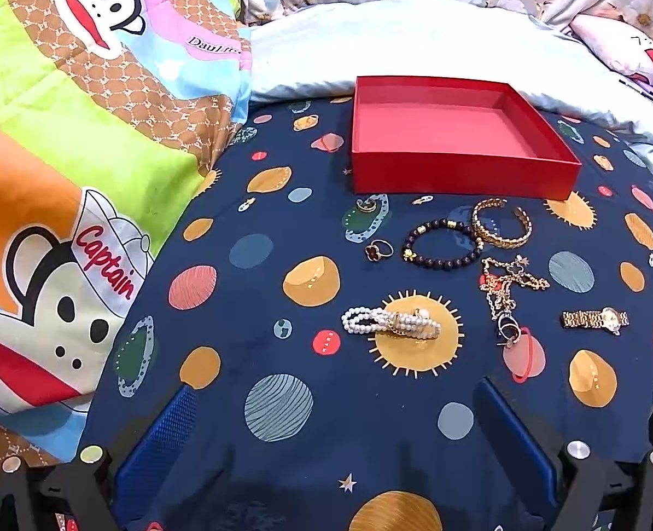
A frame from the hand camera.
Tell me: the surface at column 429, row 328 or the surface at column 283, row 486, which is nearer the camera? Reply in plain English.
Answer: Of the two, the surface at column 429, row 328 and the surface at column 283, row 486, the one nearest the camera is the surface at column 283, row 486.
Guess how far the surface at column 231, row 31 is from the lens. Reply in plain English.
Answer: Seen from the camera, the surface at column 231, row 31 lies at a depth of 598 mm.
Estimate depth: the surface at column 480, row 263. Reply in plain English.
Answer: From the viewpoint of this photo, the surface at column 480, row 263 is 266 mm away.
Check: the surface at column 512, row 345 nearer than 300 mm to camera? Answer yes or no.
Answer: yes
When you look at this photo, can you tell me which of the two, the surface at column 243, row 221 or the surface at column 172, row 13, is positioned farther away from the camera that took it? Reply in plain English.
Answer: Looking at the surface at column 243, row 221 and the surface at column 172, row 13, the one further back is the surface at column 172, row 13.
